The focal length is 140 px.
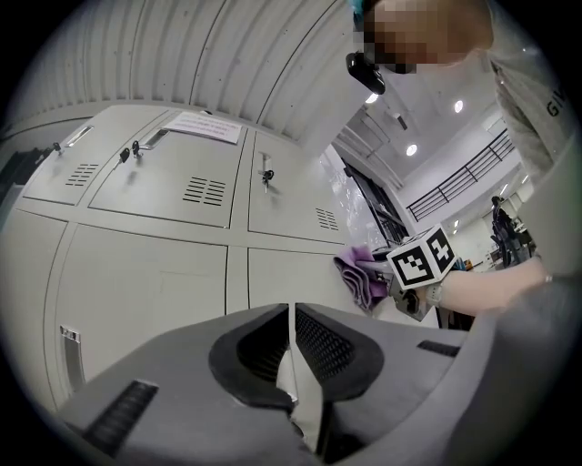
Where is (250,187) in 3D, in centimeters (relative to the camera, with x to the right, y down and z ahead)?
(-8.7, -9.8, 28.2)

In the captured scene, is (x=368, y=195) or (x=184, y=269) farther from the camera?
(x=368, y=195)

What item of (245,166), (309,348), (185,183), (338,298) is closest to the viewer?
(309,348)

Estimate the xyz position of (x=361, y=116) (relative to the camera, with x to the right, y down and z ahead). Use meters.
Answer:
(1.874, -3.124, 2.752)

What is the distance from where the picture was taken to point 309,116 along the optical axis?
120.2 centimetres

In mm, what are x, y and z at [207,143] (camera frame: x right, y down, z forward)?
(-211, -230, 282)

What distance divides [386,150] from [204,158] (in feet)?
17.237

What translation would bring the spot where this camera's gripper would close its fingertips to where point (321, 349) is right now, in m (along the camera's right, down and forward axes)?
(0.011, 0.018, -0.041)

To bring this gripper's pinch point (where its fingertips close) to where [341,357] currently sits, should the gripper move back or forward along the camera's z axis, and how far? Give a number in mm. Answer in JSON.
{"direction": "back", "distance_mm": 58}

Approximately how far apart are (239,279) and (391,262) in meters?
0.235

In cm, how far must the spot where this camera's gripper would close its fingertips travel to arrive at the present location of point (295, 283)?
12.2

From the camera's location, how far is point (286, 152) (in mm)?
447

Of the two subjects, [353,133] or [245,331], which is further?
[353,133]

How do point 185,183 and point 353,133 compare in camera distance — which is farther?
point 353,133

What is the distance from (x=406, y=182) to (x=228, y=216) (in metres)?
6.662

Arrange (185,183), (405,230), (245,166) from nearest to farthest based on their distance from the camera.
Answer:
1. (185,183)
2. (245,166)
3. (405,230)

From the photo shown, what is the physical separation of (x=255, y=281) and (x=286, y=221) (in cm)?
14.1

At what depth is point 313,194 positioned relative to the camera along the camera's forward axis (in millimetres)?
392

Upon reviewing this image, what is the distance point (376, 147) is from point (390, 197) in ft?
6.255

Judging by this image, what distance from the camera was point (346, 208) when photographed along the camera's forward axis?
60.2cm

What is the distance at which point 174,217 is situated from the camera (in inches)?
6.83

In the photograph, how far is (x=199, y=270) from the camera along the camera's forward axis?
16.3cm

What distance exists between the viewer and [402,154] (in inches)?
139.08

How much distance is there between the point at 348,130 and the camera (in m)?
3.043

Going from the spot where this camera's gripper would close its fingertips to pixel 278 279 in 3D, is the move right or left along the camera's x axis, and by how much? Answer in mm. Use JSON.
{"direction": "left", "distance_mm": 28}

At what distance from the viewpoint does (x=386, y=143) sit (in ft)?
10.859

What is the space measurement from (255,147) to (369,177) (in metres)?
5.037
